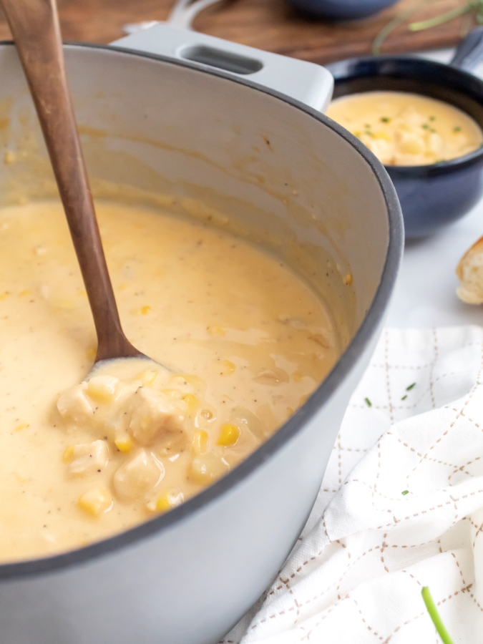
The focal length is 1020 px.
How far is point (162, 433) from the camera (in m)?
0.427
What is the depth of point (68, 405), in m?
0.440
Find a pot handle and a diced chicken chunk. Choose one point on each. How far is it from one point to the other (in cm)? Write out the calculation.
Pot handle: at (237, 61), depth ≈ 51.2 cm
Diced chicken chunk: at (152, 416), depth ≈ 42.1 cm
Offset in the image plane ≈ 17.3 cm
Depth offset = 51.2 − 42.1 = 9.1 cm
Straight-line distance = √(offset in the image plane² + depth offset²) = √(17.3² + 9.1²) = 19.5 cm
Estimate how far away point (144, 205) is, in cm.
58.6
